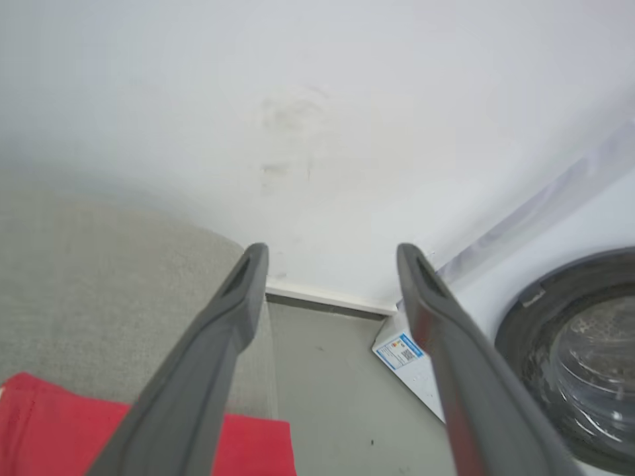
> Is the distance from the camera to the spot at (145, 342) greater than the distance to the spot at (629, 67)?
nope
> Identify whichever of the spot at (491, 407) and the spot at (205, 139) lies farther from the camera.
spot at (205, 139)
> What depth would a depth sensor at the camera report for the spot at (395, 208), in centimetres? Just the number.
62.7
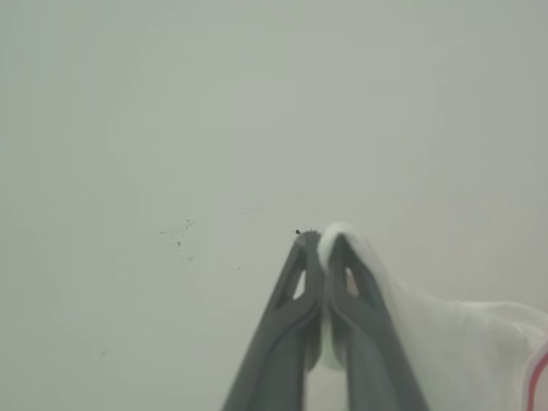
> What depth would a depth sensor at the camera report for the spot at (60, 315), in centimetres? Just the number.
33.3
